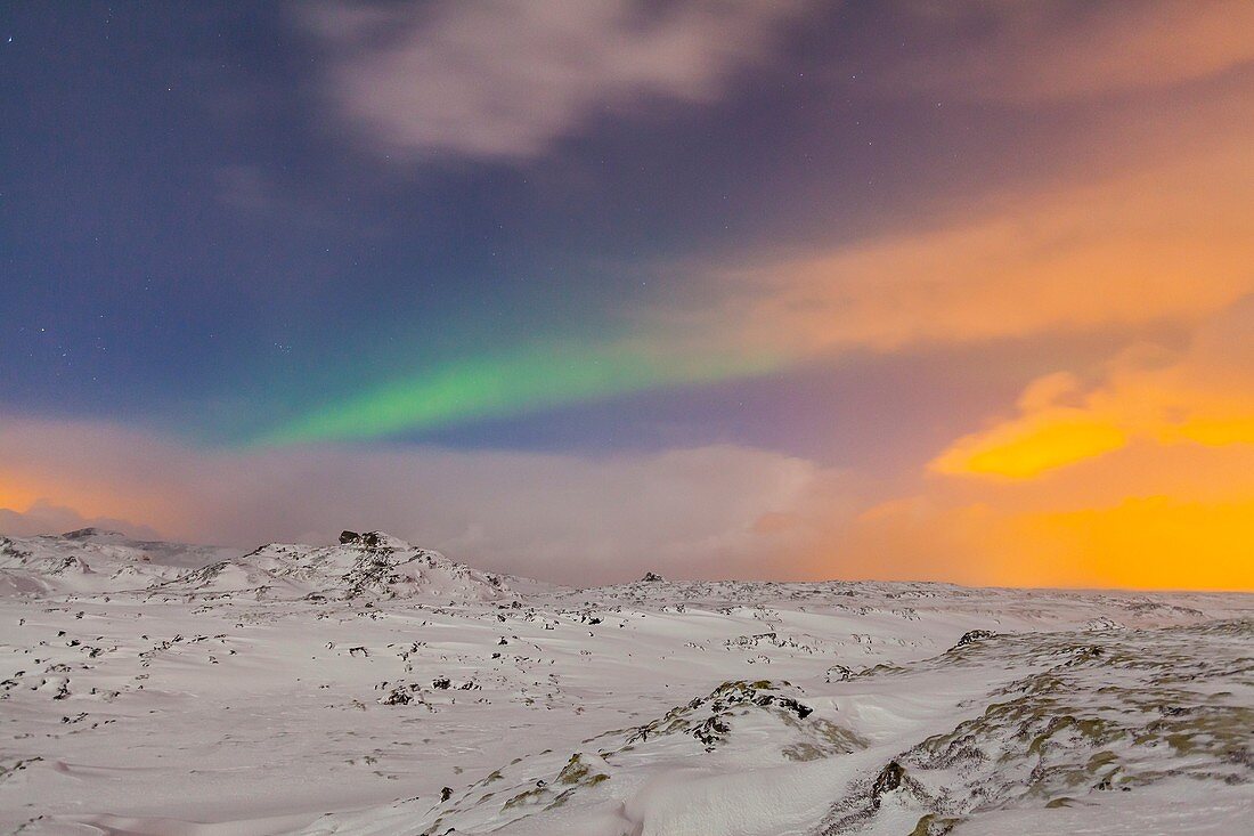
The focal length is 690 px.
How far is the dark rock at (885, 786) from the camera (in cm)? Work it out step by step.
Opposite edges: (871, 802), (905, 768)
Real span ~ 30.5 cm
Apparent span = sqrt((905 - 871)**2 + (802 - 768)**2) = 48 px
Distance = focal length * real span / apparent span = 690 * 30.5 / 48 = 438.4 cm
